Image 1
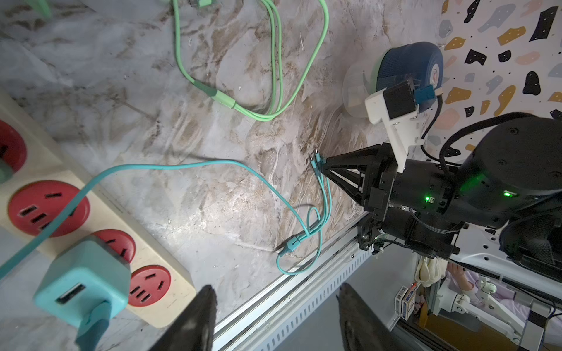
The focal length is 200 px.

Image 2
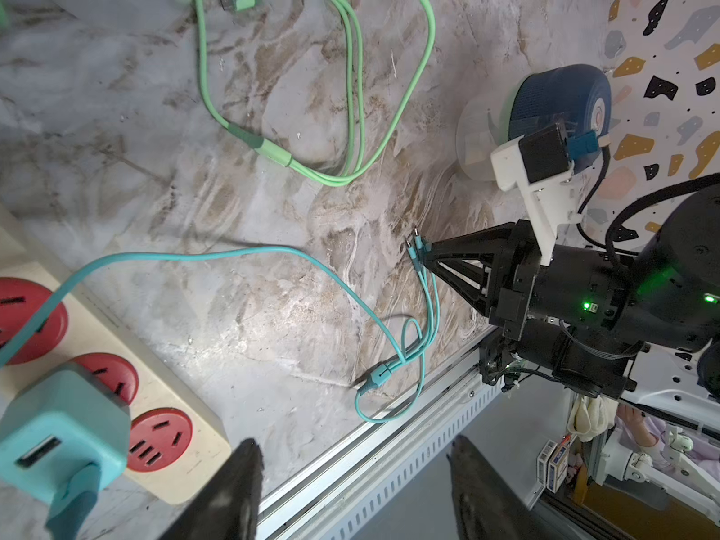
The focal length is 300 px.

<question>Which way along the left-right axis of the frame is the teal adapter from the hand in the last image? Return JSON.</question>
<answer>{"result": "left"}</answer>
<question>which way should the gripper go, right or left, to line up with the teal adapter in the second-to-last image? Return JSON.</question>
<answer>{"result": "left"}</answer>
